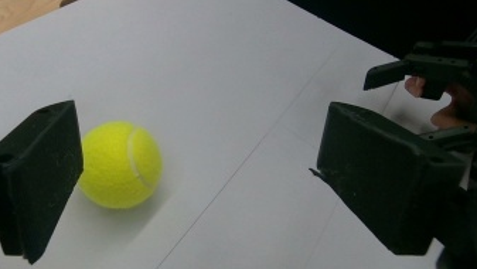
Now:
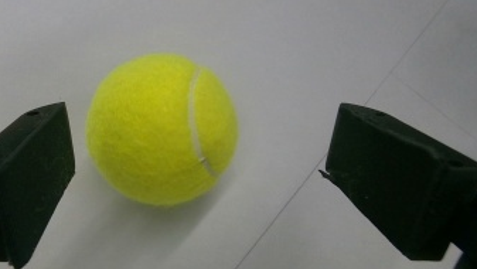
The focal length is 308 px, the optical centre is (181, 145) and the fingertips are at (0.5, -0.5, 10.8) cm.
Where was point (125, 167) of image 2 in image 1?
[96, 182]
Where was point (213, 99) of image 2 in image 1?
[142, 143]
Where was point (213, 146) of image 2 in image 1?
[143, 167]
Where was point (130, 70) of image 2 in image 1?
[98, 130]
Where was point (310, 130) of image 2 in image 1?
[219, 164]
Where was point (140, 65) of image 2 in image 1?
[103, 128]
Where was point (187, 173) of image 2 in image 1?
[130, 183]
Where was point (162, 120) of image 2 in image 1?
[113, 155]
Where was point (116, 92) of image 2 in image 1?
[90, 143]
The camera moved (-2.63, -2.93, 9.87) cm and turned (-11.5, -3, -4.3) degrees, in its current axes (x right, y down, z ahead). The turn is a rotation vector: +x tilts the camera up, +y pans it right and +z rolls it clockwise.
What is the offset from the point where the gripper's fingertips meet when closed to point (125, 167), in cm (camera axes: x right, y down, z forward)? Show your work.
In image 1: (96, 182)
Lens distortion: small
Corrected for the turn = (96, 182) rotated by (11.5, 3, 4.3) degrees = (113, 114)
Disparity in y = 114 - 167 = -53 px
Pixels from centre = 114 - 145 = -31 px
Depth = (focal length * move down - pixels from centre * move ahead) / disparity = (308 * (-2.93) - (-31) * 9.87) / (-53) = (-902.44 - (-305.97)) / (-53) = -596.47 / (-53) = 11.3 cm
Right of the camera = (x - centre x) * depth / focal length = (125 - 181) * 11.3 / 308 = -2.1 cm
Down from the camera = (y - centre y) * depth / focal length = (167 - 145) * 11.3 / 308 = 0.8 cm
Offset = (right, down, depth) - fingertips = (-2.1, 0.8, 11.3) - (0.5, -0.5, 10.8) = (-2.6, 1.3, 0.5) cm
Between the fingers? maybe
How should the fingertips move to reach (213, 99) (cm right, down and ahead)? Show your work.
In image 1: (142, 143)
Lens distortion: small
Corrected for the turn = (142, 143) rotated by (11.5, 3, 4.3) degrees = (160, 78)
Disparity in x = 160 - 213 = -53 px
Pixels from centre = 160 - 181 = -21 px
Depth = (focal length * move right - pixels from centre * move ahead) / disparity = (308 * (-2.63) - (-21) * 9.87) / (-53) = (-810.04 - (-207.27)) / (-53) = -602.77 / (-53) = 11.4 cm
Right of the camera = (x - centre x) * depth / focal length = (213 - 181) * 11.4 / 308 = 1.2 cm
Down from the camera = (y - centre y) * depth / focal length = (99 - 145) * 11.4 / 308 = -1.7 cm
Offset = (right, down, depth) - fingertips = (1.2, -1.7, 11.4) - (0.5, -0.5, 10.8) = (0.7, -1.2, 0.6) cm
Between the fingers? maybe
